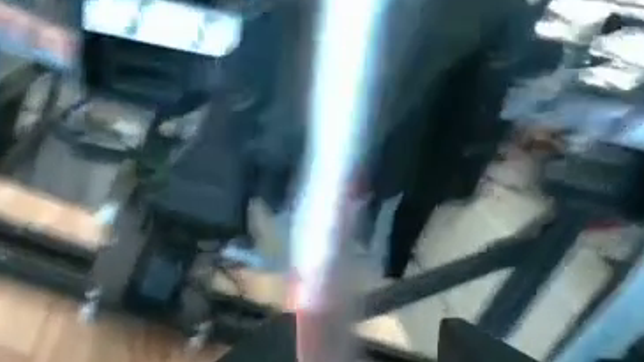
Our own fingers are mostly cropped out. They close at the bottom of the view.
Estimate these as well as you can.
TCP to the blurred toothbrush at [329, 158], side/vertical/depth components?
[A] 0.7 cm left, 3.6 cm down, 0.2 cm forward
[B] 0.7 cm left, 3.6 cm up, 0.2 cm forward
[B] 0.7 cm left, 3.6 cm up, 0.2 cm forward
